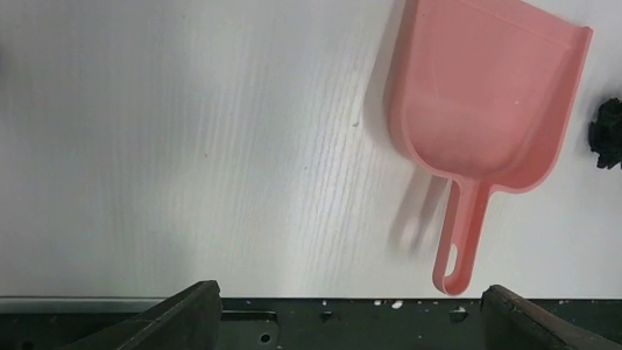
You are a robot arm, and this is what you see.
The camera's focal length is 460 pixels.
If the camera were level and pointing due south, would the dustpan be toward the west or east? Answer: West
Gripper's leading side when heading for the dustpan, camera view: right or left? Answer: Right
